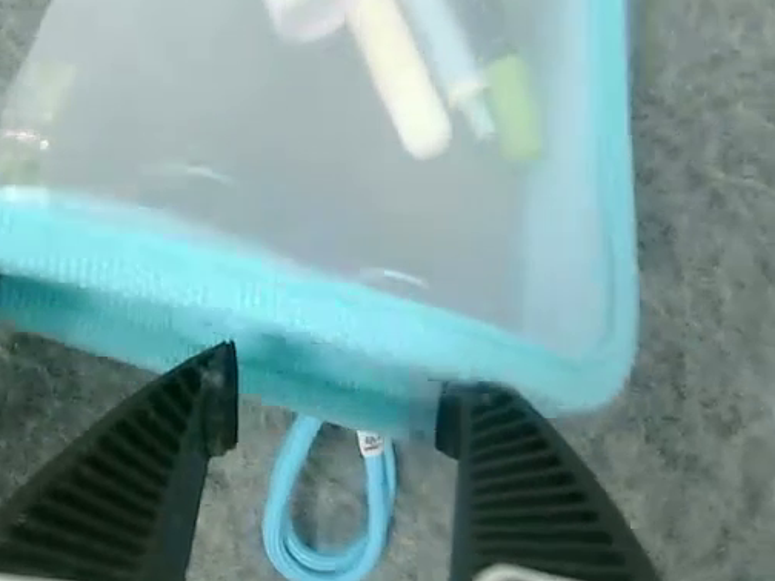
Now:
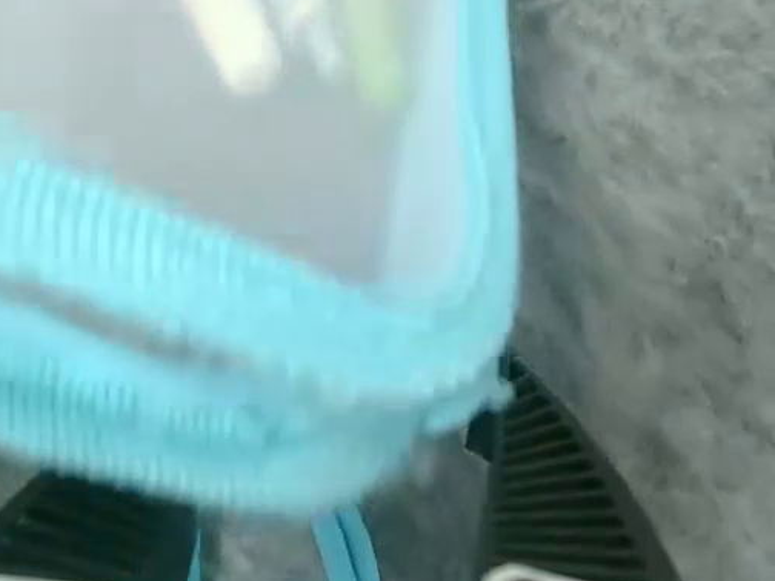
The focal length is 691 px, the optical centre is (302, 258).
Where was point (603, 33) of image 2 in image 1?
[662, 130]
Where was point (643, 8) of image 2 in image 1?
[701, 115]
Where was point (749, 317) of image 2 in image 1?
[690, 378]
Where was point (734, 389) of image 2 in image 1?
[660, 425]
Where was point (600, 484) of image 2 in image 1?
on the gripper
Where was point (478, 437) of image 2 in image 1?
on the gripper
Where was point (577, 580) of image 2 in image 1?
on the gripper
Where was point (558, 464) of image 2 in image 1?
on the gripper
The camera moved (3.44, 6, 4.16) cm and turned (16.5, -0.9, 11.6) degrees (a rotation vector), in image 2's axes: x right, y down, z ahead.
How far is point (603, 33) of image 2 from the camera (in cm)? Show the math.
Match in image 1: (662, 130)
Lens distortion: small
Corrected for the turn = (662, 130) rotated by (-16.5, 0.9, -11.6) degrees = (654, 259)
Shift in y = 259 - 33 = 226 px
Pixels from centre = 259 - 258 = 1 px
Depth = (focal length * move down - pixels from centre * move ahead) / shift = (691 * 6 - 1 * 4.16) / 226 = (4146 - 4.16) / 226 = 4141.84 / 226 = 18.3 cm
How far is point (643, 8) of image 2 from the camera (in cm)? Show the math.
Match in image 1: (701, 115)
Lens distortion: small
Corrected for the turn = (701, 115) rotated by (-16.5, 0.9, -11.6) degrees = (686, 238)
Shift in y = 238 - 8 = 230 px
Pixels from centre = 238 - 258 = -20 px
Depth = (focal length * move down - pixels from centre * move ahead) / shift = (691 * 6 - (-20) * 4.16) / 230 = (4146 - (-83.2)) / 230 = 4229.2 / 230 = 18.4 cm
